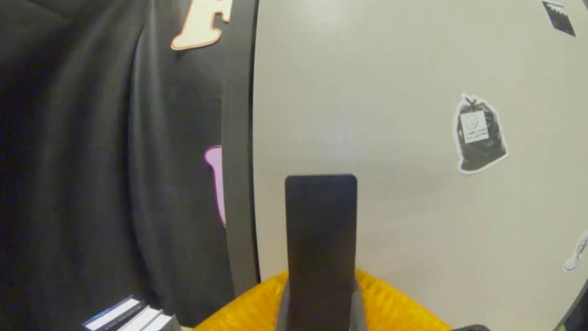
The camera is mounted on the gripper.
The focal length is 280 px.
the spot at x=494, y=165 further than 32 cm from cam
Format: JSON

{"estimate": false}

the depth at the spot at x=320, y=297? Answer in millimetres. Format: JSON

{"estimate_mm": 107}

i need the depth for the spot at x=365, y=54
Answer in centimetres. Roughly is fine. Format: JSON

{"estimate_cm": 14}

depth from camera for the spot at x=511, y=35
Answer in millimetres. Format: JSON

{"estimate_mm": 135}

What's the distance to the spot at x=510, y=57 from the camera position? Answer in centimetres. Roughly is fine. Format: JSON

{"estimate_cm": 14}

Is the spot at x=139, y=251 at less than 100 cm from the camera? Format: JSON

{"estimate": true}

